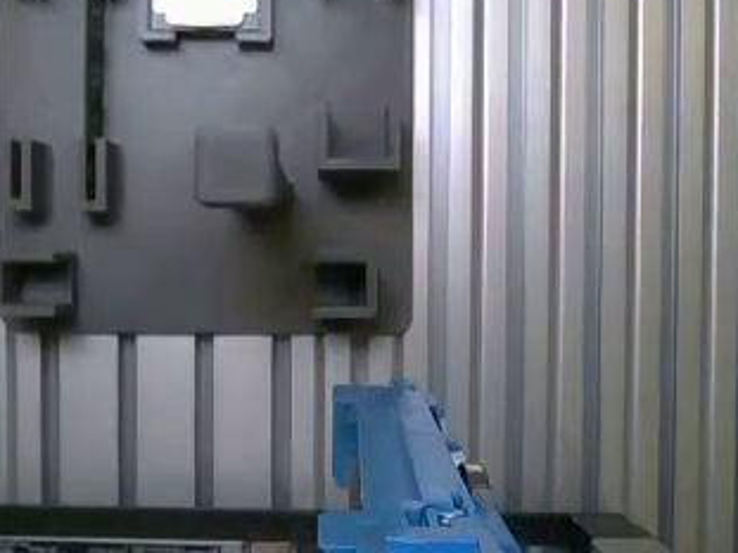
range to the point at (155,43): 18.3 in
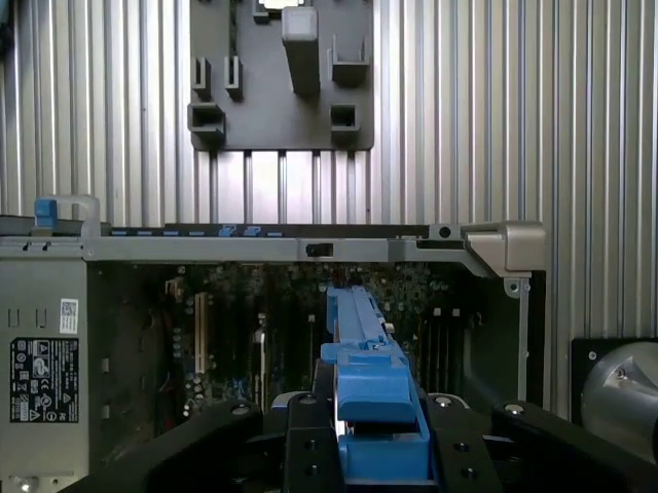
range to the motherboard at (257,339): 15.2 in
